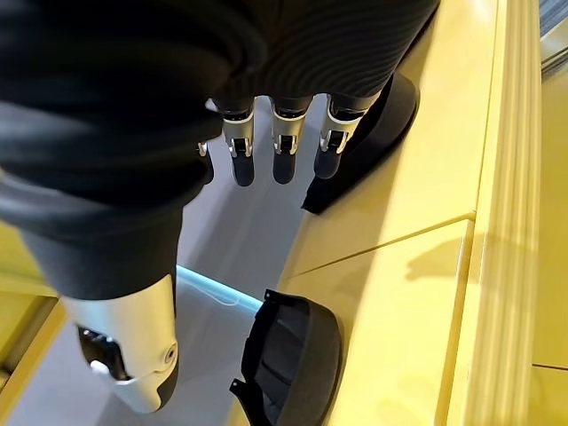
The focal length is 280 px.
Operator: For the point at column 382, row 304 and the point at column 161, row 234, which is farther from the camera? Return JSON.
Robot: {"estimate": "point at column 382, row 304"}
Operator: Is the point at column 412, row 343 further back in the scene than the point at column 351, row 73? Return JSON.
Robot: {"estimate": true}
Operator: What's the distance from my viewpoint to the point at column 520, row 393, in inches? Return JSON.
Robot: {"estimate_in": 5.4}
Operator: Report the depth value at the point at column 98, row 286. Answer in inches. Return JSON.
Robot: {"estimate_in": 2.4}
